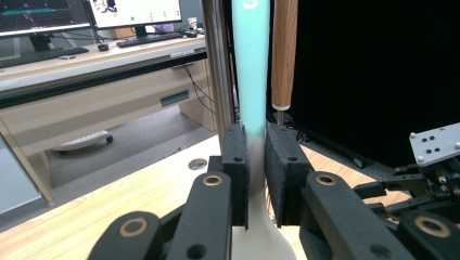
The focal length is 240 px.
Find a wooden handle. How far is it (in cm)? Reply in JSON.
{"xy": [284, 17], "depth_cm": 16.5}
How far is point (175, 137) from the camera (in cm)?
181.5
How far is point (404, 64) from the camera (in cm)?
93.8
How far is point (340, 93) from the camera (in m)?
1.230
